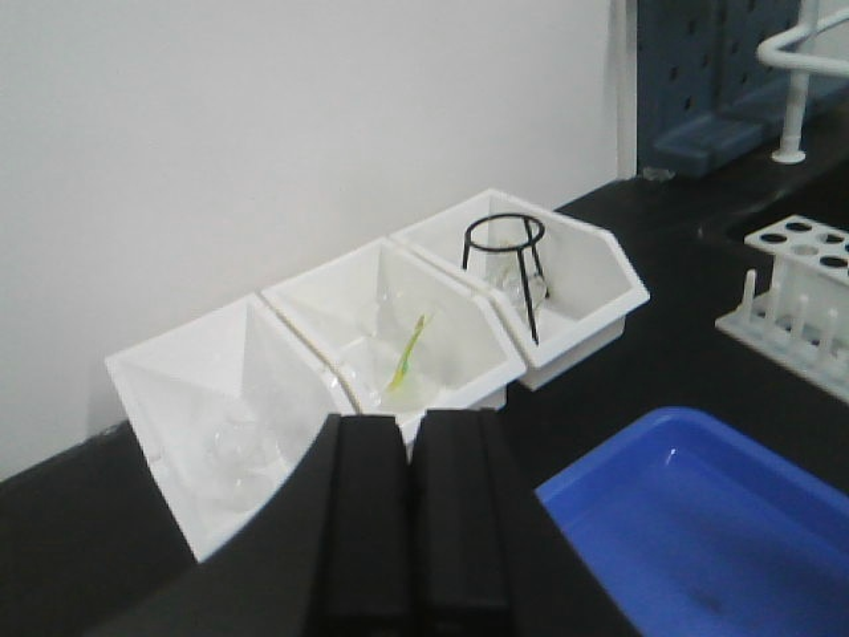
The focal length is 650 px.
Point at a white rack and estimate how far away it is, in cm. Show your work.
Position in the image: (796, 287)
Endpoints: (781, 363), (828, 225)
Size in pixels = sqrt((828 - 781)^2 + (363 - 225)^2) = 146 px
True size: about 14.1 cm
Depth = focal length * true size / size in pixels = 650 * 14.1 / 146 = 62.8 cm
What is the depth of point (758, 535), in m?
0.482
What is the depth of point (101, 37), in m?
0.568
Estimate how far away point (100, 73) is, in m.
0.578
